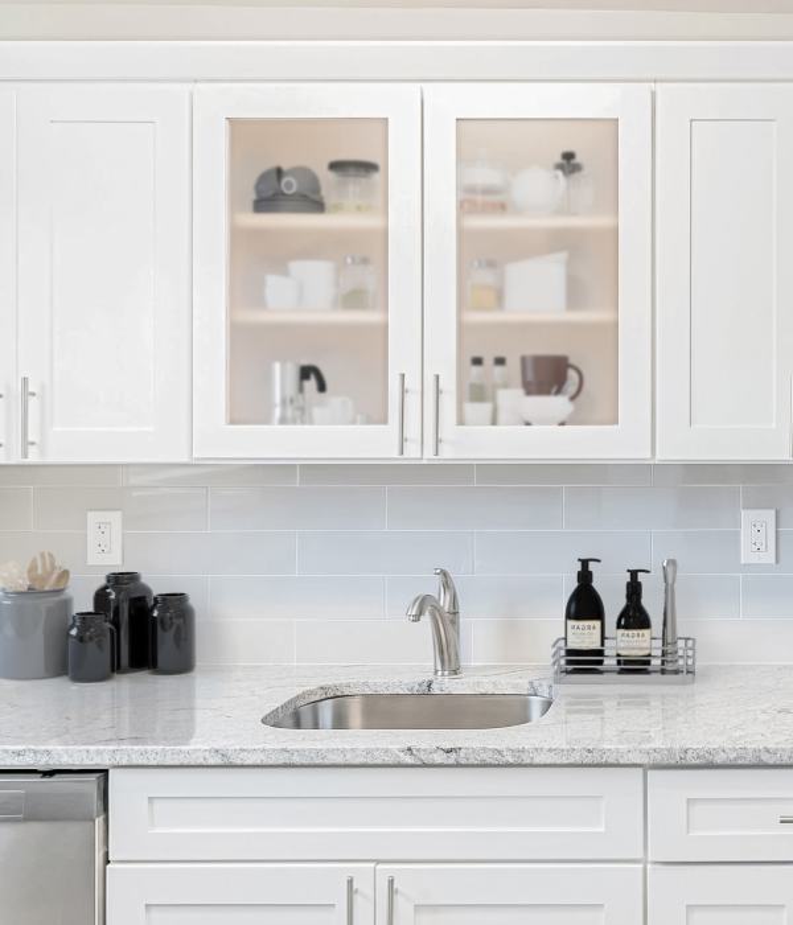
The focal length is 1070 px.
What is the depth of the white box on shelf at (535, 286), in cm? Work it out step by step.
Opposite edges: (502, 282), (567, 282)
True size ≈ 13.0 cm
Apparent size = 567 − 502 = 65 px
Distance = focal length × true size / apparent size = 1070 × 13.0 / 65 = 214.0 cm
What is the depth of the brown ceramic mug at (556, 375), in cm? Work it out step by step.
Opposite edges: (521, 378), (584, 378)
True size ≈ 12.5 cm
Apparent size = 584 − 521 = 63 px
Distance = focal length × true size / apparent size = 1070 × 12.5 / 63 = 212.3 cm
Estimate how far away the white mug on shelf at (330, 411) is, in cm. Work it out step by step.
Opposite edges: (309, 413), (355, 413)
True size ≈ 9.1 cm
Apparent size = 355 − 309 = 46 px
Distance = focal length × true size / apparent size = 1070 × 9.1 / 46 = 211.7 cm
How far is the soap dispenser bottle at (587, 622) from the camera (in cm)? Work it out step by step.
Opposite edges: (584, 558), (584, 673)
True size ≈ 24.5 cm
Apparent size = 673 − 558 = 115 px
Distance = focal length × true size / apparent size = 1070 × 24.5 / 115 = 228.0 cm
